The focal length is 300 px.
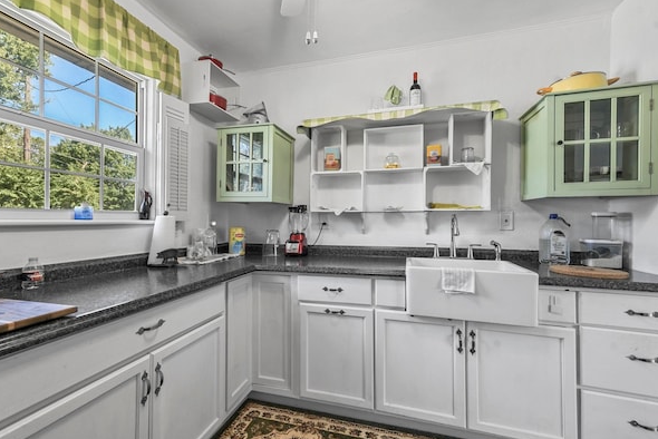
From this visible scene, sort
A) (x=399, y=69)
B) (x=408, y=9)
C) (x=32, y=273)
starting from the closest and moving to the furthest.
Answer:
(x=32, y=273) → (x=408, y=9) → (x=399, y=69)

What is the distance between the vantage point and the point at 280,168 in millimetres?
2312

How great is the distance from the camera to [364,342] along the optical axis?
1.70m

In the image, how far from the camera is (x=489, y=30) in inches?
84.4

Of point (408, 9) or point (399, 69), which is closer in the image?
point (408, 9)

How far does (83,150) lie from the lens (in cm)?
161

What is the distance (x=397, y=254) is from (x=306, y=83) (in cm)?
160

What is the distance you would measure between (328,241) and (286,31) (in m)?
1.54

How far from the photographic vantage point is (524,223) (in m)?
2.08

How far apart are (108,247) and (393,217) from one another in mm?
1833

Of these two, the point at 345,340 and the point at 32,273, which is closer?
the point at 32,273

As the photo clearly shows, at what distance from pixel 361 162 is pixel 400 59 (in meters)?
0.83

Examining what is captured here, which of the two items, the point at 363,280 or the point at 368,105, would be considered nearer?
the point at 363,280

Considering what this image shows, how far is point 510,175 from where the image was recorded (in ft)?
6.94

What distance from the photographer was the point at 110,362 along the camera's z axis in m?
0.95

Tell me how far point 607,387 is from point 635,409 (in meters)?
0.13

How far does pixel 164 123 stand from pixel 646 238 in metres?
2.90

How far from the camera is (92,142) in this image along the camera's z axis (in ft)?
5.37

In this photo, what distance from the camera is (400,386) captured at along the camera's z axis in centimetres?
164

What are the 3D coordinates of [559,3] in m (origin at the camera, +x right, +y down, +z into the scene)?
(1.41, -1.32, 1.90)

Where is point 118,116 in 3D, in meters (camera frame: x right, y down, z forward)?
(-1.28, -0.62, 1.82)

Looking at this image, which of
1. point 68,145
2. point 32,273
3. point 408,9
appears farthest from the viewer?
point 408,9

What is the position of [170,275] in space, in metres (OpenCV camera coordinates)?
(-0.81, 0.29, 1.51)
